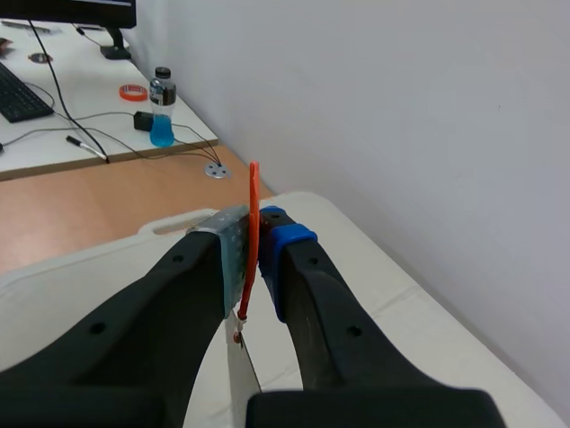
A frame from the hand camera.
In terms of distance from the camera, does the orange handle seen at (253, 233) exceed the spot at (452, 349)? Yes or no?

no

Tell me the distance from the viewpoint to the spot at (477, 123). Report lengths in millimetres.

543

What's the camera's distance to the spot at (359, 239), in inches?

24.3

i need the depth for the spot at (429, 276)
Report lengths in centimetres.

68.9

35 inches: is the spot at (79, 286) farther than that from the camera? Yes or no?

no

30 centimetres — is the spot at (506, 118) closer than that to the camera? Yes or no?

no

